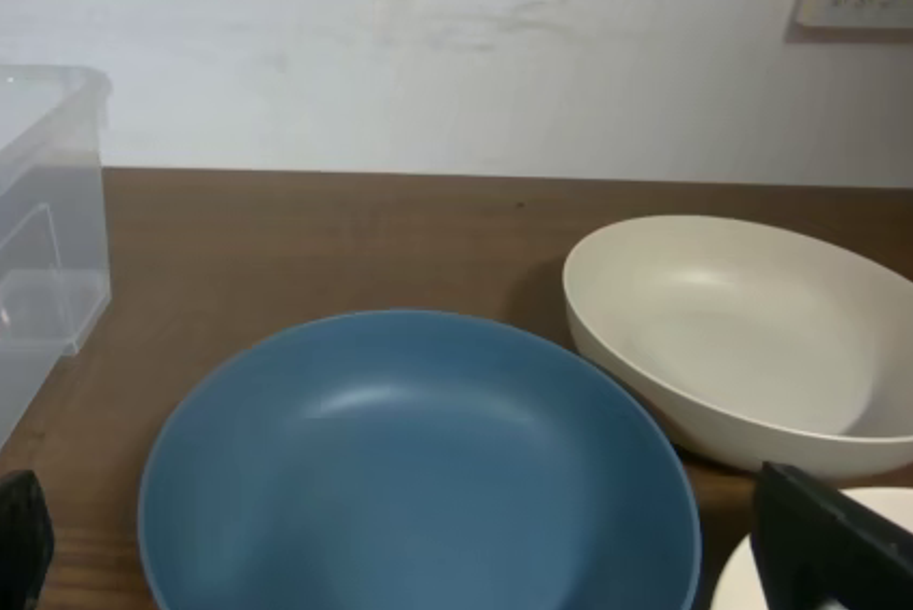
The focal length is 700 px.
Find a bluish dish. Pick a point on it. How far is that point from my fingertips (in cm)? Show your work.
Where the fingertips would meet: pixel (382, 508), depth ≈ 9.5 cm
Bluish dish: pixel (416, 488), depth ≈ 31.4 cm
Forward = object depth - fingertip depth = 31.4 - 9.5 = 21.9 cm
Right of the fingertips ≈ 1.5 cm
Down from the fingertips ≈ 7.1 cm
Total distance = √(forward² + right² + down²) = √(21.9² + 1.5² + 7.1²) = 23.1 cm
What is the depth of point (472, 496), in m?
0.311
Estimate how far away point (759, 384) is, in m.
0.384
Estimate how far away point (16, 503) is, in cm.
8.7
